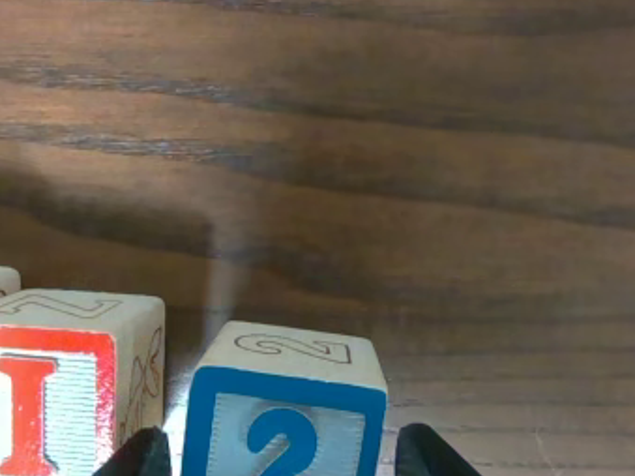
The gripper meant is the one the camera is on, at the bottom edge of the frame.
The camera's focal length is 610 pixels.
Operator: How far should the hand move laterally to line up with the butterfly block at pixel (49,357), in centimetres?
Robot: left by 3.4 cm
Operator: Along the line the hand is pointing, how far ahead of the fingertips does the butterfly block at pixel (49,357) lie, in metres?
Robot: 0.006 m
